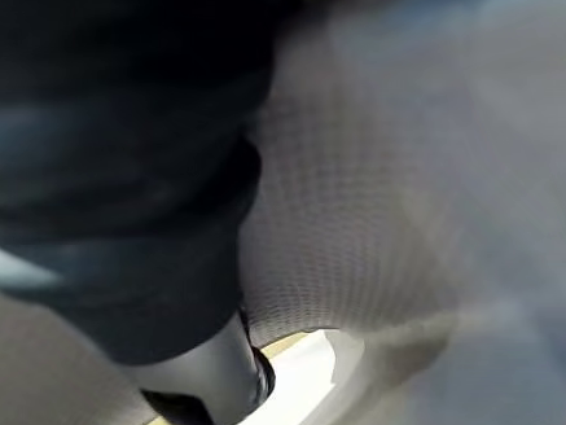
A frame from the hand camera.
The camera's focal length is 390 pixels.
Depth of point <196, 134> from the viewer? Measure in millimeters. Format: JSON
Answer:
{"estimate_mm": 45}
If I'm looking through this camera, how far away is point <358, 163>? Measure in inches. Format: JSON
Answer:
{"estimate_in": 2.4}
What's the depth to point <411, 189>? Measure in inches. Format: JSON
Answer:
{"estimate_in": 2.5}
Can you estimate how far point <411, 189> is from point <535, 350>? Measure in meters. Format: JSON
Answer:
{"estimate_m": 0.041}
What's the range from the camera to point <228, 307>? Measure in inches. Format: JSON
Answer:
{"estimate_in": 2.4}
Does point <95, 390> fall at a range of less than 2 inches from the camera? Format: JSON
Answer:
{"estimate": false}
